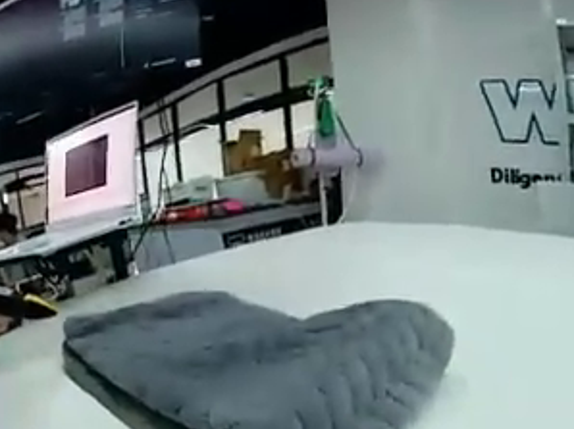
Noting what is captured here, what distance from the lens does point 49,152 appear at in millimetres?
930

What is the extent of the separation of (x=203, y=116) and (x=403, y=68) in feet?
9.76

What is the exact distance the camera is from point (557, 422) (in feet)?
0.63

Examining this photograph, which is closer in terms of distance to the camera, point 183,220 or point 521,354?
point 521,354

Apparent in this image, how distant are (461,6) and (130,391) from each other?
10.184 feet

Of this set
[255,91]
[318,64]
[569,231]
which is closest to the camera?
[569,231]

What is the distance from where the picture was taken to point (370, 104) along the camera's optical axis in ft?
9.79

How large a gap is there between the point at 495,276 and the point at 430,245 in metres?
0.29

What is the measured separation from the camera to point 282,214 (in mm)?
2815

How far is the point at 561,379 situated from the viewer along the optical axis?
0.24 metres

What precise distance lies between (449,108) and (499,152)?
46.4 centimetres

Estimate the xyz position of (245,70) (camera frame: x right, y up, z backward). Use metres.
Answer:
(-0.500, 1.721, -4.552)

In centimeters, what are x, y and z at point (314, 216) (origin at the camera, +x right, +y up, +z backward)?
(20.6, -1.4, -304.2)

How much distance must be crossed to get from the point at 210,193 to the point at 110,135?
2364 mm

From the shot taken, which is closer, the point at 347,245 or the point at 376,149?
the point at 347,245

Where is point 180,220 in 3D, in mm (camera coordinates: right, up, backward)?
(-722, -14, -2714)

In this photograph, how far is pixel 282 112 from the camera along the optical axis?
427.0 centimetres

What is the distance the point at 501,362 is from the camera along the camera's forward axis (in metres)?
0.29

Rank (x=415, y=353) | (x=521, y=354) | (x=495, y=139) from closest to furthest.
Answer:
1. (x=415, y=353)
2. (x=521, y=354)
3. (x=495, y=139)

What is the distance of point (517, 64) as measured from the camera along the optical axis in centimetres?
233.6

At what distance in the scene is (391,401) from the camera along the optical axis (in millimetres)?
203

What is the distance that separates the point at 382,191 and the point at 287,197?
72.5 centimetres

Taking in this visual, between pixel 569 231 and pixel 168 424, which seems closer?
pixel 168 424
